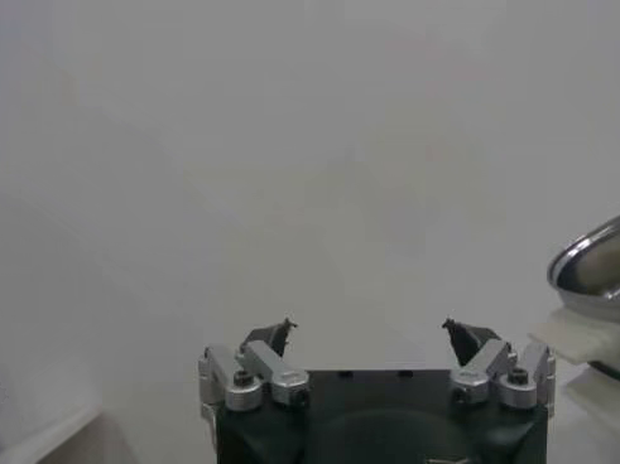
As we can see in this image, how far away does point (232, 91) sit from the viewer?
63.4cm

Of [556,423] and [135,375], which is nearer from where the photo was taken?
[556,423]

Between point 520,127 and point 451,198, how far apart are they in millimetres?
147

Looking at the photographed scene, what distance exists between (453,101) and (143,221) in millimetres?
508

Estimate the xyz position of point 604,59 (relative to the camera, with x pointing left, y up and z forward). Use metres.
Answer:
(-0.437, 0.256, 0.576)

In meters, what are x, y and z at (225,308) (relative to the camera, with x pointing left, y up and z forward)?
(0.132, -0.121, 0.670)

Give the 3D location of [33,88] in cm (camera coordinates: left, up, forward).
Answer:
(41.5, 21.6, 66.2)

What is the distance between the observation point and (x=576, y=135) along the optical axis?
588 mm

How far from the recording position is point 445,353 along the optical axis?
2.123 ft

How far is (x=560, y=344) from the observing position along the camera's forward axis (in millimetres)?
304

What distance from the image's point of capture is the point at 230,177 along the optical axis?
2.125ft

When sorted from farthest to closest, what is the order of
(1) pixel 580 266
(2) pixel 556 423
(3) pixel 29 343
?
(3) pixel 29 343
(2) pixel 556 423
(1) pixel 580 266

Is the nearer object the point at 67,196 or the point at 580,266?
the point at 580,266

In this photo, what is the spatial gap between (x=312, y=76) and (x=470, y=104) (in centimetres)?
23.9

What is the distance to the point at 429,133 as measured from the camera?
0.611 metres

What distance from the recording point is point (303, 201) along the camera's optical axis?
2.102 feet

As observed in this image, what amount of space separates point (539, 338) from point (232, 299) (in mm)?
461

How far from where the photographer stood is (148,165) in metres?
0.658

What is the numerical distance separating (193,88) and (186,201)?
0.169 meters

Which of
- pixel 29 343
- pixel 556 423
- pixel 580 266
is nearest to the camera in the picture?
pixel 580 266

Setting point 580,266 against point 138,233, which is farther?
point 138,233

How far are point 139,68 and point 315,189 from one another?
0.318 metres

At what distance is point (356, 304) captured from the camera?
650 mm
